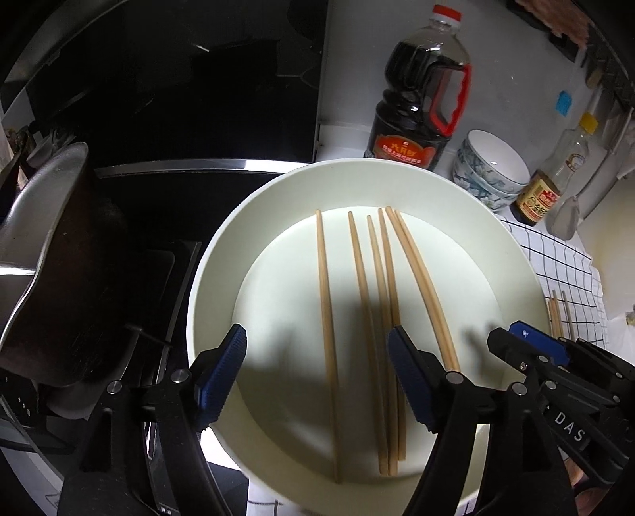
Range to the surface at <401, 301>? Approximately 20.3 centimetres.
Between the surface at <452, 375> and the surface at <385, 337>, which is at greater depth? The surface at <385, 337>.
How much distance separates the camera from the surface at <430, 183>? Approximately 22.0 centimetres.
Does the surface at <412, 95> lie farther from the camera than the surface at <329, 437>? Yes.
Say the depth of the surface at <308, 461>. Approximately 13.1 centimetres.
